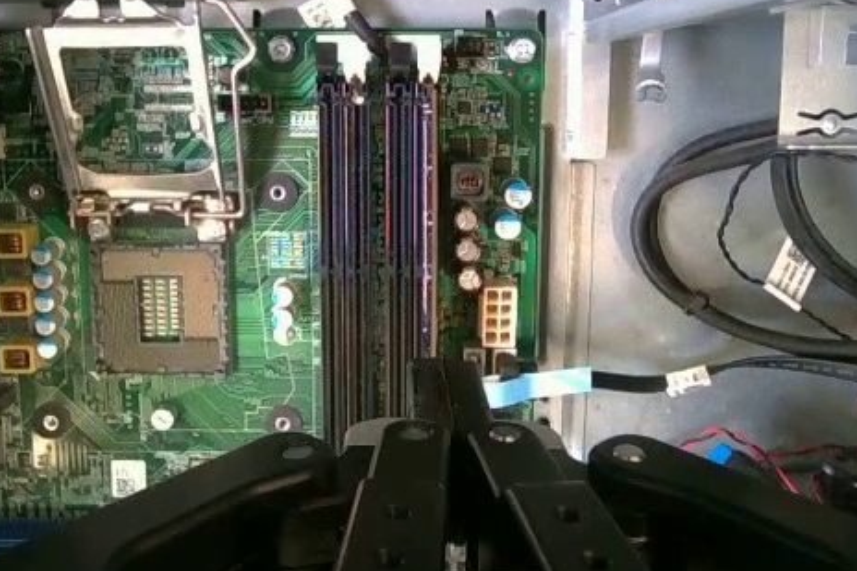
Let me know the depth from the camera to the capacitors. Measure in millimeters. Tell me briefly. The camera depth at the capacitors is 214 millimetres.
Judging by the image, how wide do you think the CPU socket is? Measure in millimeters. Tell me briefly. For the CPU socket, the width is 41 millimetres.
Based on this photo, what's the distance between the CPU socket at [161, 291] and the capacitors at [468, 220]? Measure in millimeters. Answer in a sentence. The real-world distance between the CPU socket and the capacitors is approximately 98 millimetres.
